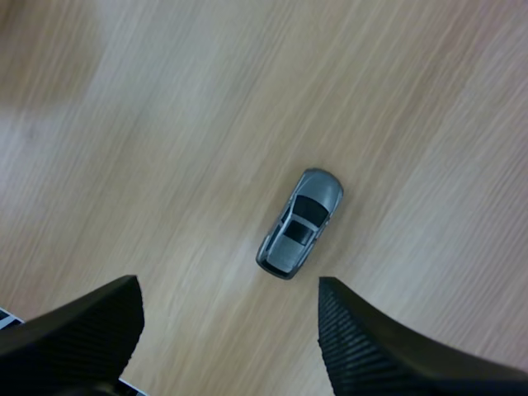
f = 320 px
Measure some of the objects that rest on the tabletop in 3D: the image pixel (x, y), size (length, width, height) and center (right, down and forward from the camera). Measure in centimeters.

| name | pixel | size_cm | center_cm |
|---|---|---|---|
| gray toy car | [318, 194] | [6.5, 2.6, 2.1] | [2.1, 1.4, 18.8] |

